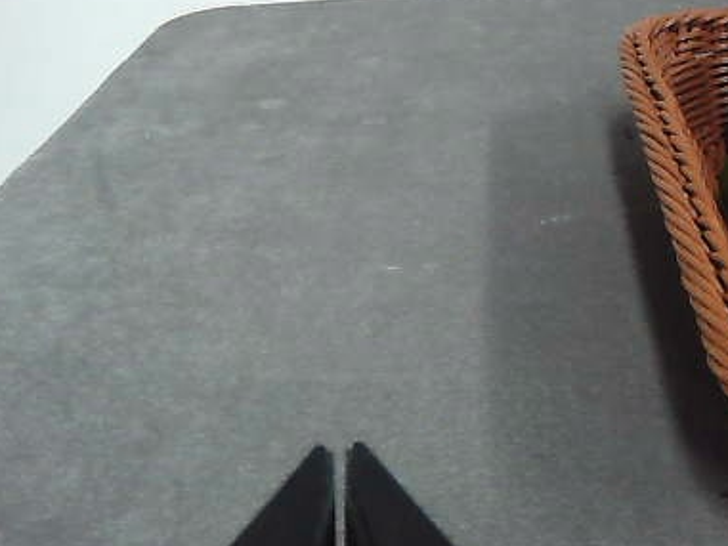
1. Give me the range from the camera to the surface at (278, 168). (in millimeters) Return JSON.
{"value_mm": 468}
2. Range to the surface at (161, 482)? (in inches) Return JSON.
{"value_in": 11.2}
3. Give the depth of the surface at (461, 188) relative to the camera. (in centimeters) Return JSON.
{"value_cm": 42.9}
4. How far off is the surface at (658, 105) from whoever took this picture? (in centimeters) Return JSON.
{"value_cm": 34.5}
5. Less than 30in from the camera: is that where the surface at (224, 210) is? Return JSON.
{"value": true}
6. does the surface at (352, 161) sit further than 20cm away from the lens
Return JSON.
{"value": true}
